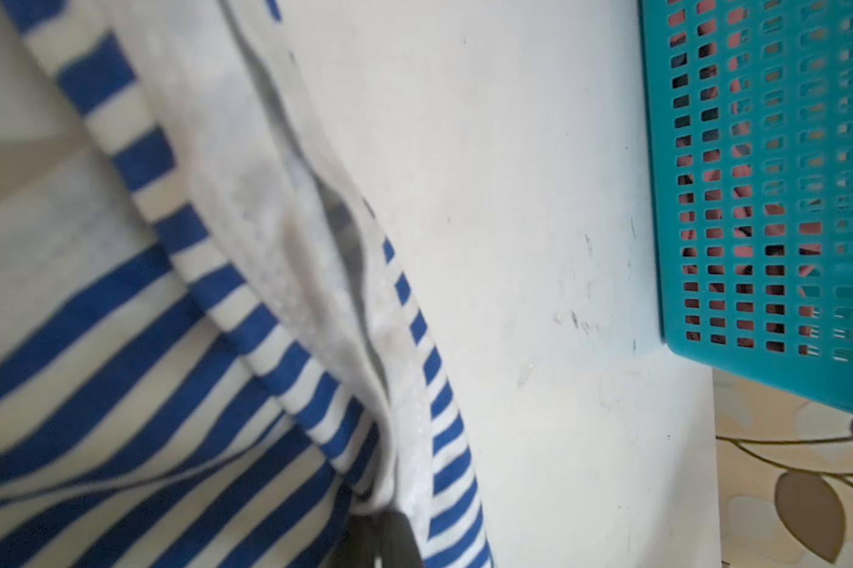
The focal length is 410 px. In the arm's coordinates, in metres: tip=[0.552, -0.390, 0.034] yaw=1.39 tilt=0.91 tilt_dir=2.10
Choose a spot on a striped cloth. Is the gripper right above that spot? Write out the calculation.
Striped cloth: at (101, 509)
Spot straight below the gripper: (356, 531)
Gap right in the image ≈ -0.052 m
Gap up in the image ≈ 0.019 m
Image right, in the arm's axes = (cos(yaw), sin(yaw)) = (cos(1.39), sin(1.39)) = (0.180, 0.984)
Image up, in the arm's axes = (-sin(yaw), cos(yaw)) = (-0.984, 0.180)
Move = gap right × image right + gap up × image up = -0.052 × (0.180, 0.984) + 0.019 × (-0.984, 0.180) = (-0.028, -0.048) m
Goal = tip + move = (0.552, -0.390) + (-0.028, -0.048) = (0.524, -0.438) m
Length of the move = √((-0.028)² + (-0.048)²) = 0.056 m
Lined up (within 0.02 m)? 0.056 ≥ 0.02, so no
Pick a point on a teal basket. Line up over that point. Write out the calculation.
Teal basket: at (786, 28)
Spot straight below the gripper: (356, 531)
Gap right in the image ≈ 0.203 m
Gap up in the image ≈ 0.183 m
Image right, in the arm's axes = (cos(yaw), sin(yaw)) = (cos(1.39), sin(1.39)) = (0.180, 0.984)
Image up, in the arm's axes = (-sin(yaw), cos(yaw)) = (-0.984, 0.180)
Move = gap right × image right + gap up × image up = 0.203 × (0.180, 0.984) + 0.183 × (-0.984, 0.180) = (-0.144, 0.233) m
Goal = tip + move = (0.552, -0.390) + (-0.144, 0.233) = (0.408, -0.157) m
Length of the move = √((-0.144)² + 0.233²) = 0.274 m
Already lined up (within 0.02 m)? 0.274 ≥ 0.02, so no
